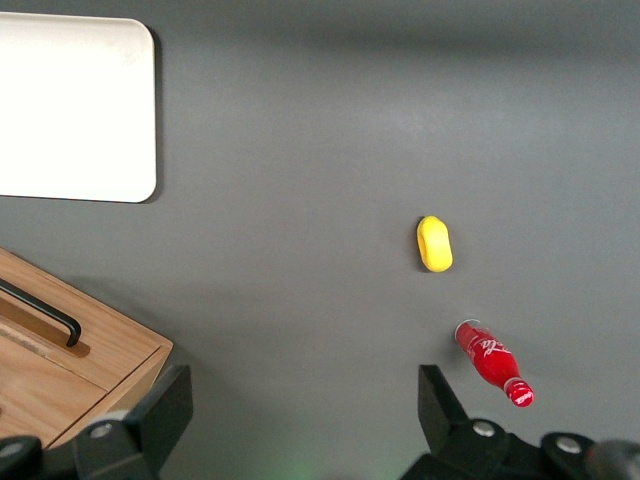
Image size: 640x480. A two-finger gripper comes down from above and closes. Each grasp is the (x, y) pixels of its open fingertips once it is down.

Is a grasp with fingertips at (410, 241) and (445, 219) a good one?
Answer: Yes

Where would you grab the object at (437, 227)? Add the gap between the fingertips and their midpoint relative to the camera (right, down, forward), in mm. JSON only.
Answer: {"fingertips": [[411, 246], [451, 239]], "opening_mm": 61, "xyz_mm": [162, 4, 582]}

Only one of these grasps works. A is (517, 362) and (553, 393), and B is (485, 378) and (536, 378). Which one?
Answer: B

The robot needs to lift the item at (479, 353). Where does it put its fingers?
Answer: [[495, 403], [522, 361]]

